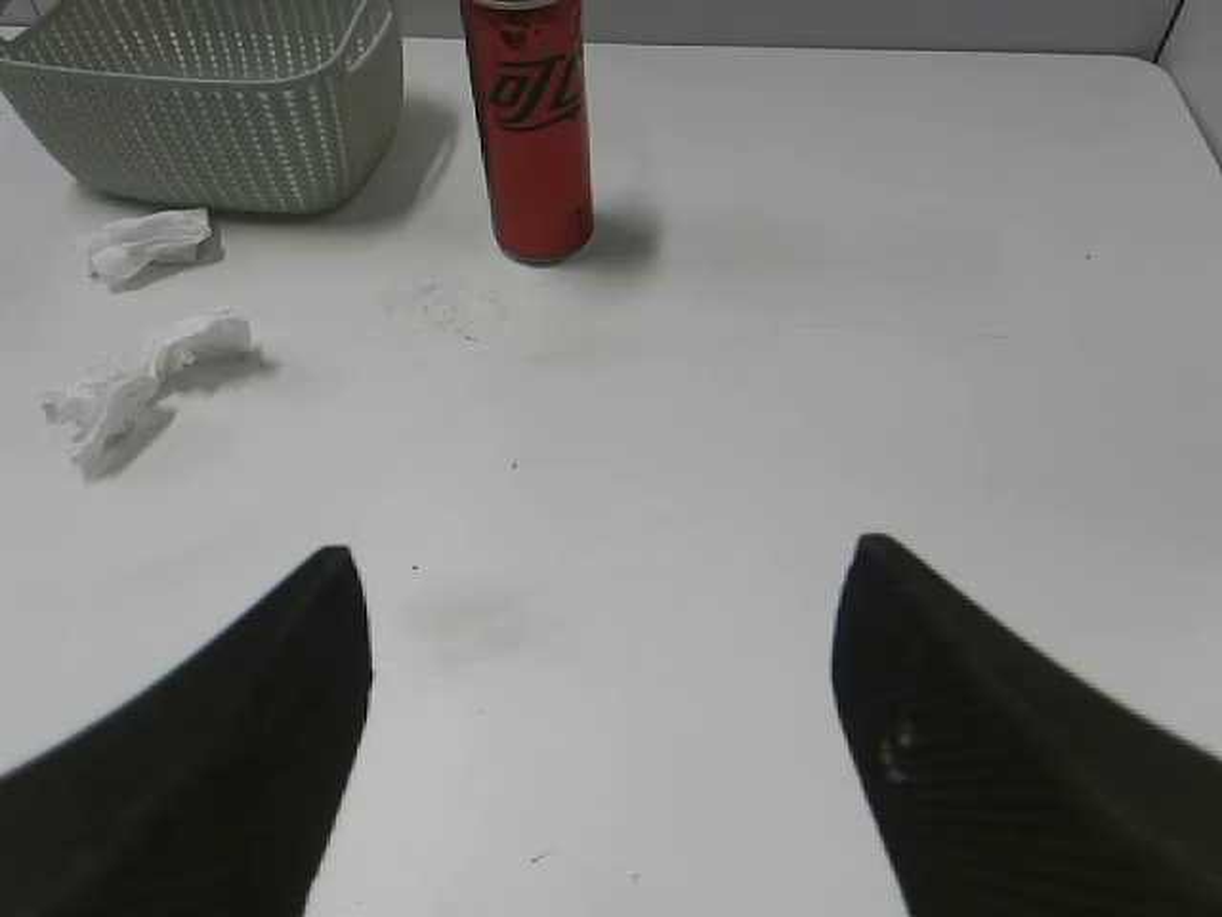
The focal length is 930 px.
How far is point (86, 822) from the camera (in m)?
0.066
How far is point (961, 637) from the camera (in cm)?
9.2
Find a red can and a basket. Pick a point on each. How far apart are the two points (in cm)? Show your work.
Red can: at (526, 125), depth ≈ 46.3 cm
Basket: at (210, 106), depth ≈ 48.0 cm
Offset across the image ≈ 16.2 cm
Depth offset = 48.0 - 46.3 = 1.7 cm
Distance = sqrt(offset across the image^2 + depth offset^2) = sqrt(16.2^2 + 1.7^2) = 16.3 cm
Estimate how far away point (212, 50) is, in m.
0.625
